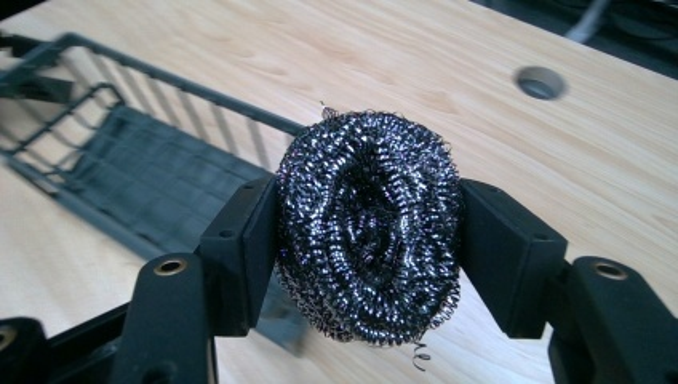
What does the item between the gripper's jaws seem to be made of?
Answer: It seems to be made of thin, curly strands of shiny metal.
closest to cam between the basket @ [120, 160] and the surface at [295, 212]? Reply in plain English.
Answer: The surface at [295, 212] is closer.
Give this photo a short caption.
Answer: Gripper holding a scourer near a basket
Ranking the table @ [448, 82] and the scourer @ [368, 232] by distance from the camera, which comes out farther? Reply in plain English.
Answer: The table is more distant.
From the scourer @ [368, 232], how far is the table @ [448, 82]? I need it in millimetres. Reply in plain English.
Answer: Around 299 mm.
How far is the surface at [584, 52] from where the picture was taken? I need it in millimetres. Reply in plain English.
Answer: About 364 mm.
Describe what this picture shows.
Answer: A gripper's two dark jaws hold a shiny, curly metal scourer above a light wood-look table, with a dark wire basket off to the left.
